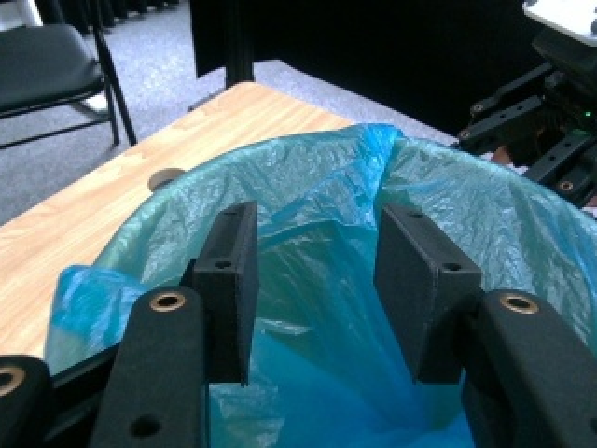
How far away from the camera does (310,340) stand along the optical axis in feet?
0.54

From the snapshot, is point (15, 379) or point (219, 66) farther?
point (219, 66)

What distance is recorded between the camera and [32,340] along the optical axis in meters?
0.32

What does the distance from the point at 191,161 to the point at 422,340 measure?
1.492ft

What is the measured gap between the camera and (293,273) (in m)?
0.17

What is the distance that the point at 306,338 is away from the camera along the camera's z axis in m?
0.16

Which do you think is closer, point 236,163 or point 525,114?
point 236,163

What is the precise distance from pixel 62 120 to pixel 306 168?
1.63 metres

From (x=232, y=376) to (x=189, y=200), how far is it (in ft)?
0.34

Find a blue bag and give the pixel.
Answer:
(353,213)

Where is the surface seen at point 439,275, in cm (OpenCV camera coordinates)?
(2.6, 0.9, 7.5)

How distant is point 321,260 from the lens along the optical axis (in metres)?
0.17

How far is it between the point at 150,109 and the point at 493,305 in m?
1.74

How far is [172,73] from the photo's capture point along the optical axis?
1.82m

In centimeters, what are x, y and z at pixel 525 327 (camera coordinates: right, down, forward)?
(3.6, 1.6, 6.5)

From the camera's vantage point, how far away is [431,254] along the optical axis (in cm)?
8.1

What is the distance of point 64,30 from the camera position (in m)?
1.08

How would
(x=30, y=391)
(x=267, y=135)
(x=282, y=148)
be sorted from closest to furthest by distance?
(x=30, y=391)
(x=282, y=148)
(x=267, y=135)
